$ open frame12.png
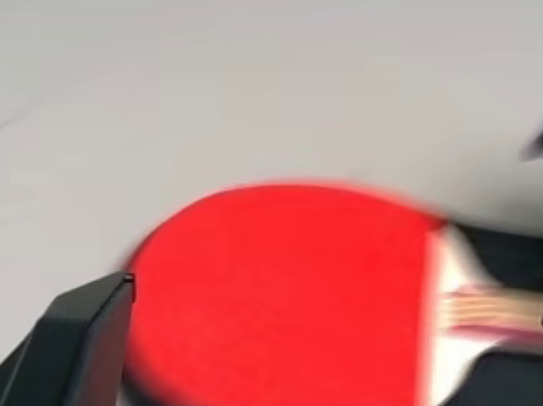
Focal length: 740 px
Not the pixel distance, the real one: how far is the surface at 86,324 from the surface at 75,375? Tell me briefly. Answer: Somewhere around 0.4 in.
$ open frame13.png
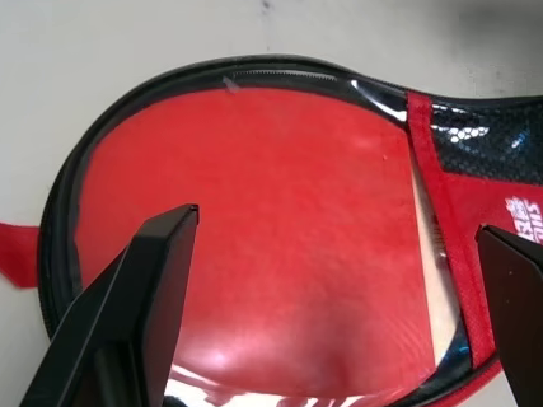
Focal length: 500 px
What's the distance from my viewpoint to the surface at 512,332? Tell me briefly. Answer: Close to 4.1 in.
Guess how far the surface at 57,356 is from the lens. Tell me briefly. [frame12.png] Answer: Close to 3.7 in.
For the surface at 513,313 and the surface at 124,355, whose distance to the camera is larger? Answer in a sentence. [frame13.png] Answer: The surface at 513,313 sits farther back.
